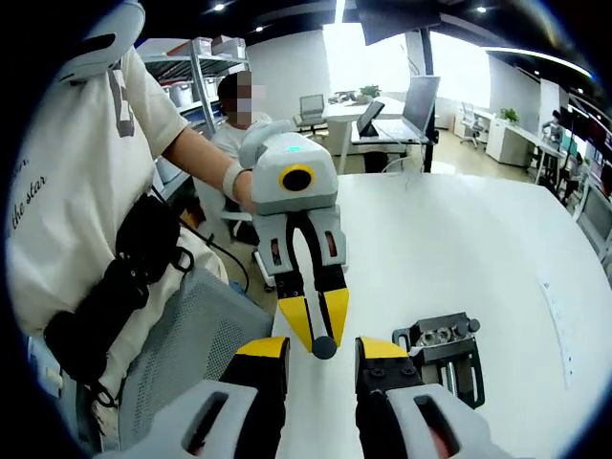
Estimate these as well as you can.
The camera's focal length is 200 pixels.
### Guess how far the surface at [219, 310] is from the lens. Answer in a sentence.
The picture puts the surface at [219, 310] at a depth of 25.1 cm.

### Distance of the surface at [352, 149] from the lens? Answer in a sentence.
The surface at [352, 149] is at a depth of 263.2 cm.

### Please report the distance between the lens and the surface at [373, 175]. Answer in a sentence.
The camera is separated from the surface at [373, 175] by 61.5 cm.

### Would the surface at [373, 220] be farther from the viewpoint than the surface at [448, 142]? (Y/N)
N

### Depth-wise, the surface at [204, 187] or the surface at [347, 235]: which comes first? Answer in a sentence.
Looking at the surface at [204, 187] and the surface at [347, 235], the camera sits closer to the surface at [347, 235].

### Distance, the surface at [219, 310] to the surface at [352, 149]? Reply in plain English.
Straight-line distance, the surface at [219, 310] to the surface at [352, 149]: 284.5 cm.

